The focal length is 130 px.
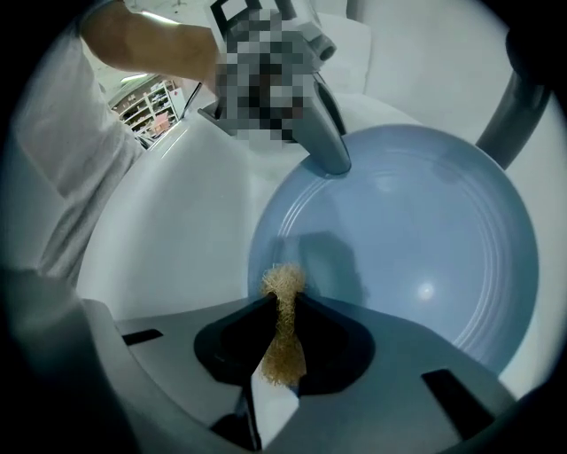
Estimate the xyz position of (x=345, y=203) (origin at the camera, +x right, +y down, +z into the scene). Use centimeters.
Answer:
(5.8, -2.3, 12.1)

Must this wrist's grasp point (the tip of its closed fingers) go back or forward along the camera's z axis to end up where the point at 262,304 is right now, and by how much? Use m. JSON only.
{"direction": "back", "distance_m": 0.020}

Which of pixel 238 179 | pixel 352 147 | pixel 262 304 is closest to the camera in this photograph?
pixel 262 304

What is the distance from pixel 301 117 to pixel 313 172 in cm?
6.0

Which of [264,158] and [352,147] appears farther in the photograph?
[264,158]

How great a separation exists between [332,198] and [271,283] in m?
0.10

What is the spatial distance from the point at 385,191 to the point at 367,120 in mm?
138

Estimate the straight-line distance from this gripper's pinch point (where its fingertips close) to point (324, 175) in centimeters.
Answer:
12.2

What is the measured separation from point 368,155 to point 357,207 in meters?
0.06

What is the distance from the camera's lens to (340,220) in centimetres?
12.0

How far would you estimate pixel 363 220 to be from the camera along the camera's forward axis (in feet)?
0.36

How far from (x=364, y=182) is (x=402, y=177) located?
37 mm

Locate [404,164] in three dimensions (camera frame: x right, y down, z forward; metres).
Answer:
(0.111, -0.059, 0.093)

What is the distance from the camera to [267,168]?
21.1 centimetres

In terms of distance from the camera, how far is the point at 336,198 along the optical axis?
0.413 ft

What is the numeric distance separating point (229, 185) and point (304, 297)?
0.627 feet

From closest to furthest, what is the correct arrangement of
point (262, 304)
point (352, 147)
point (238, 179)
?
1. point (262, 304)
2. point (352, 147)
3. point (238, 179)

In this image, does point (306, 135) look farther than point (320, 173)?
No

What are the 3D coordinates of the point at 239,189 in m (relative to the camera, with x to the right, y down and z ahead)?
(-0.073, -0.061, 0.203)

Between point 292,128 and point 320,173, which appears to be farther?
point 320,173

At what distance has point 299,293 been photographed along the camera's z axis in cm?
10.1

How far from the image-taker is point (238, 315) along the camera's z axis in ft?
0.22

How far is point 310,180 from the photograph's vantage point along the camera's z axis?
13.8 cm

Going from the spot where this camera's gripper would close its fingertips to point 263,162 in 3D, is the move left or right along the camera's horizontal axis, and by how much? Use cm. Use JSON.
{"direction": "left", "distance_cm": 3.1}

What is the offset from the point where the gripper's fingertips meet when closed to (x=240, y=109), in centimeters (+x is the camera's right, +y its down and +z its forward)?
(-3.3, -15.9, -1.3)

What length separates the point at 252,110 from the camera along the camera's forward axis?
0.314ft

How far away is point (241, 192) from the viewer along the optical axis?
202mm
